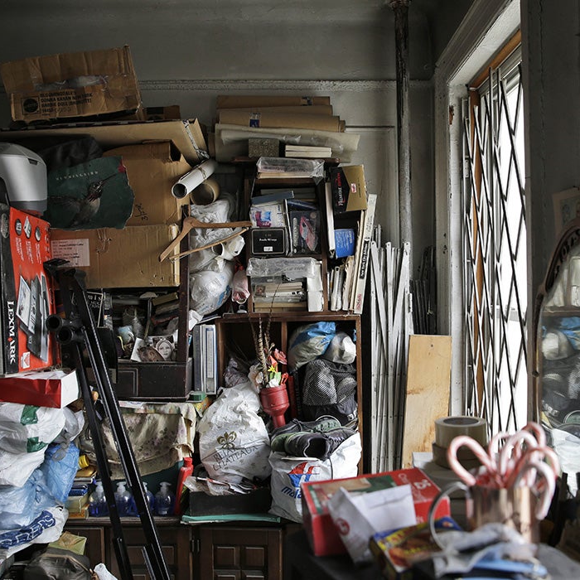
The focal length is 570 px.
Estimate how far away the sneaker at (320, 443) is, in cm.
288.7
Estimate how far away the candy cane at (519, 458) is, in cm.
96.7
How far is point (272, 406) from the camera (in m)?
3.104
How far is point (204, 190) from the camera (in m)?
3.207
